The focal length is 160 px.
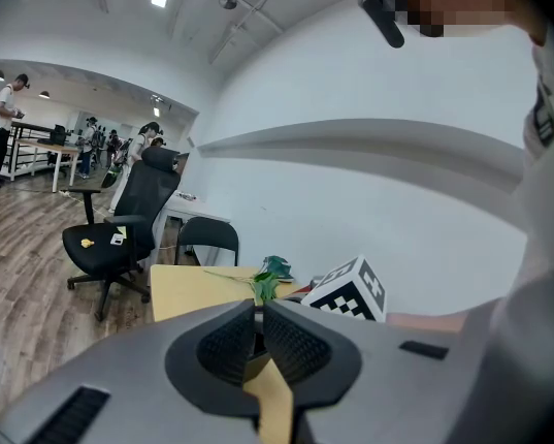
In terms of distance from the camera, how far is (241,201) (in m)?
1.27

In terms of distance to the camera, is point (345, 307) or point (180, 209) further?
point (180, 209)

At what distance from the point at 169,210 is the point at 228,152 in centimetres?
105.0

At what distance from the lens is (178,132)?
4.09 meters

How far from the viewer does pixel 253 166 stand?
1254mm

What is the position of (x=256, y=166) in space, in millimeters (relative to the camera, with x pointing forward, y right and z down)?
(1228, -164, -455)

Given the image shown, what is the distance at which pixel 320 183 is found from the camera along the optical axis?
2.601 feet

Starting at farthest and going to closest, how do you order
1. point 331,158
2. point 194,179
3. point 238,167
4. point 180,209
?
point 194,179
point 238,167
point 180,209
point 331,158

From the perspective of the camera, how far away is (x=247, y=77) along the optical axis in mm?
1547

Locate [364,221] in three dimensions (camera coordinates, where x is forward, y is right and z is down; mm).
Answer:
(610, 363, -2)

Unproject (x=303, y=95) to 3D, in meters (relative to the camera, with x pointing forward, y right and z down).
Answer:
(0.772, 0.174, -0.742)

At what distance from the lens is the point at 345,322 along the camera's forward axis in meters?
0.07

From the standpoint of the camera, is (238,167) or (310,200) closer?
(310,200)

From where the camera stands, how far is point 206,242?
96.9 centimetres

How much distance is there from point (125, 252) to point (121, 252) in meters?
0.03

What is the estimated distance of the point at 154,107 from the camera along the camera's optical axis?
10.570 ft

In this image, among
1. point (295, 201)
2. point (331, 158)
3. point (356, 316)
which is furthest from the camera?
point (295, 201)

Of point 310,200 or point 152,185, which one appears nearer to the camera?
point 310,200

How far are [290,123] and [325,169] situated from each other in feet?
1.09

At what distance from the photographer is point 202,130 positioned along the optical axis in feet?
8.12

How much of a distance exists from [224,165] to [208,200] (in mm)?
472

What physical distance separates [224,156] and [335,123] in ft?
4.93

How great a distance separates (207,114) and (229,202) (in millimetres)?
2301
